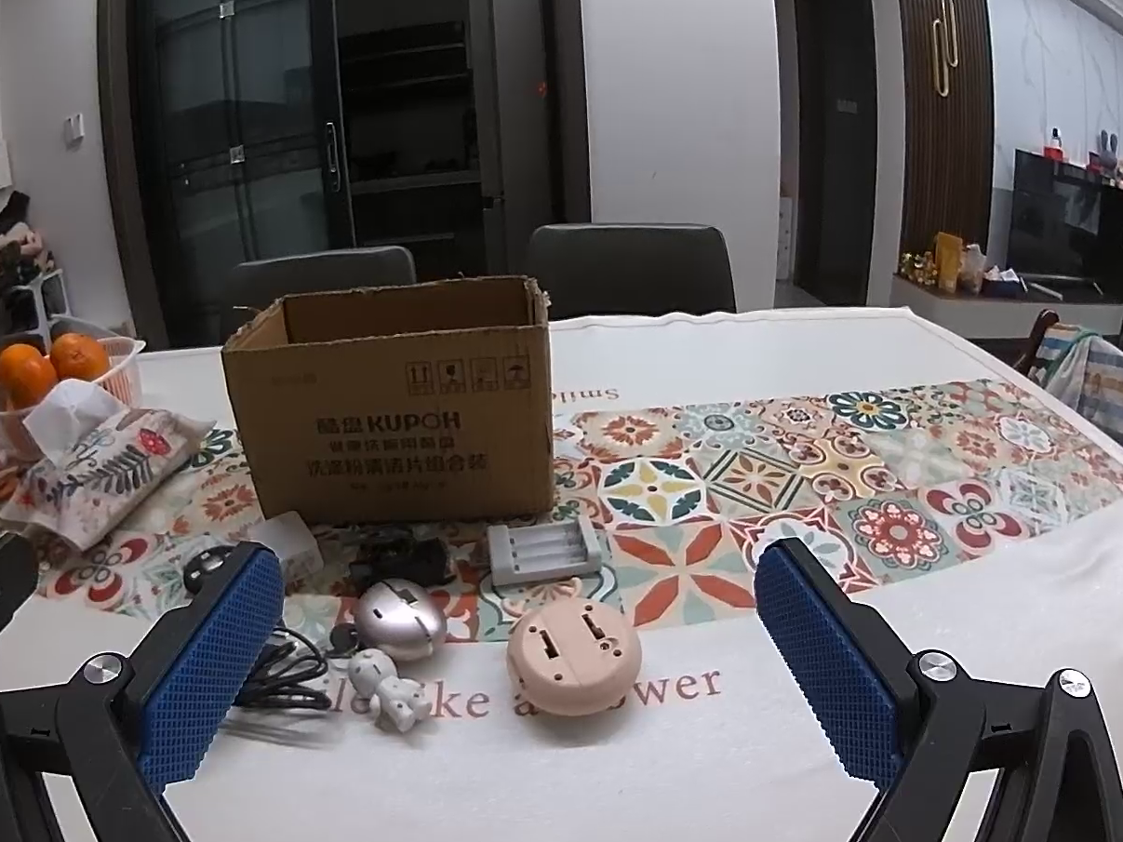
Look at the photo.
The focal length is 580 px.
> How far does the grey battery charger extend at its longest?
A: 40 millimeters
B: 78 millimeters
B
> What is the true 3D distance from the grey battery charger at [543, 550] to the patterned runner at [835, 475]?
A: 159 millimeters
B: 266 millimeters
B
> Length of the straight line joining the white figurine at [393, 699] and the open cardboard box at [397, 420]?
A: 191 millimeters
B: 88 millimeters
A
